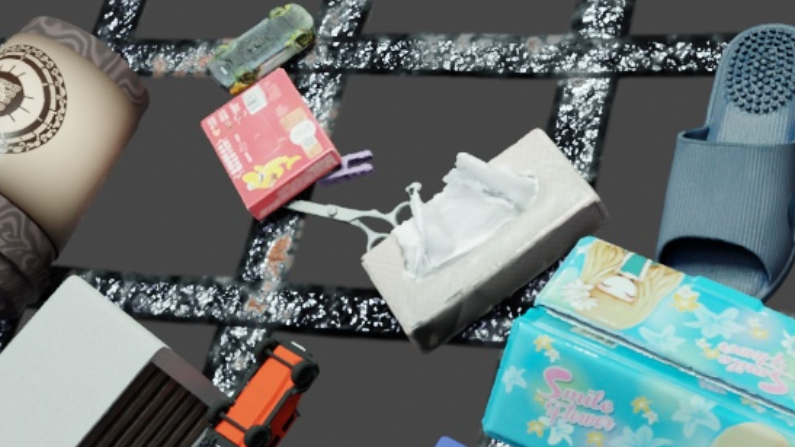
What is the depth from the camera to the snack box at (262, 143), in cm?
115.9
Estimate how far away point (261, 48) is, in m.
1.201
